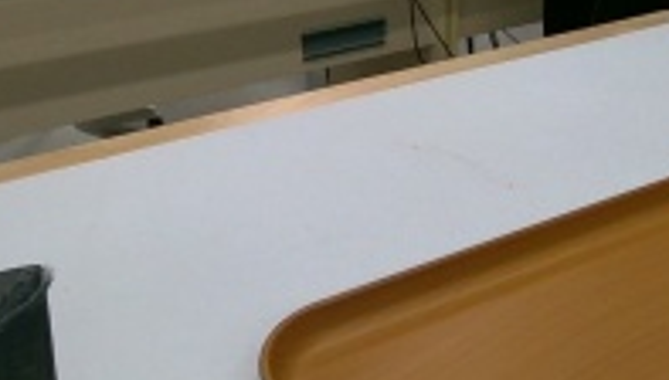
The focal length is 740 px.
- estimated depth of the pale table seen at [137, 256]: 31.9 cm
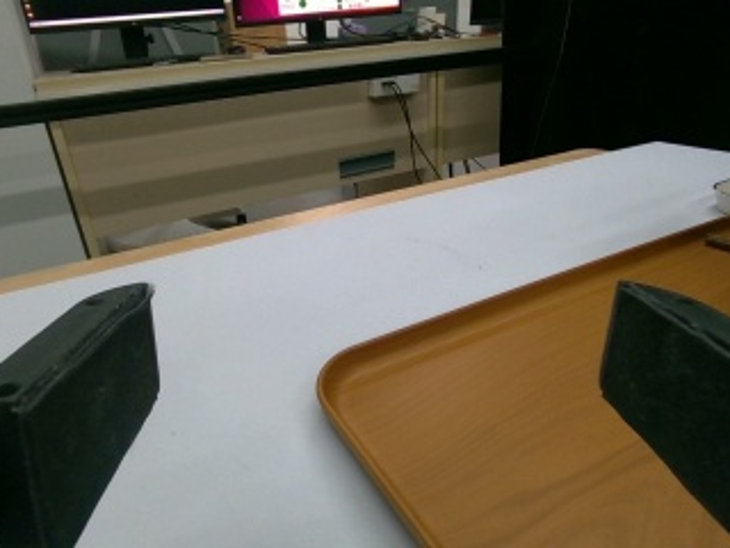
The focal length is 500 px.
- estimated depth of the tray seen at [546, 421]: 22.1 cm
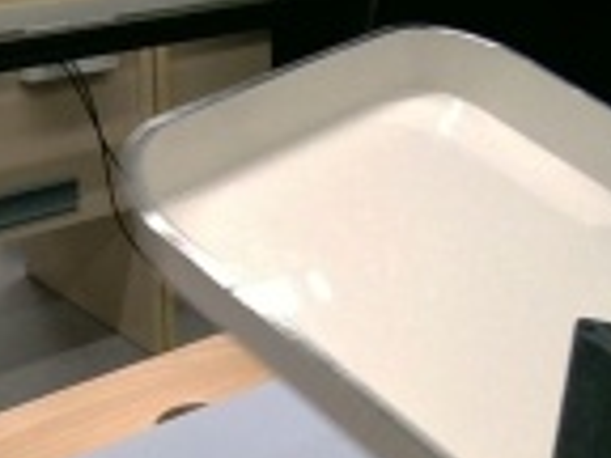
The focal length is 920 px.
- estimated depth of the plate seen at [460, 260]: 24.2 cm
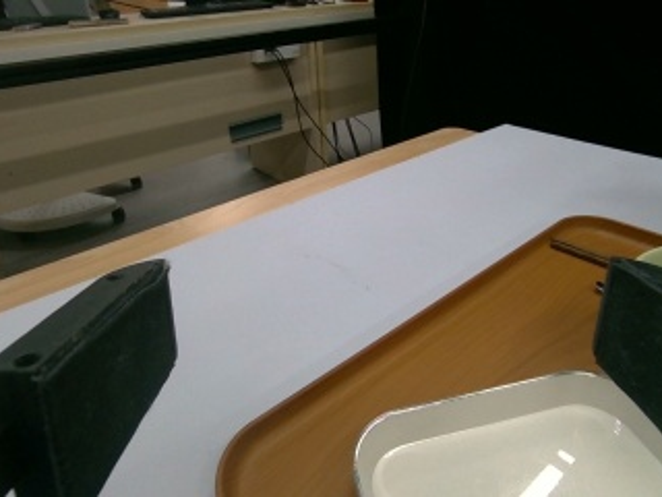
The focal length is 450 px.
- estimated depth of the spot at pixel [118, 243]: 46.4 cm
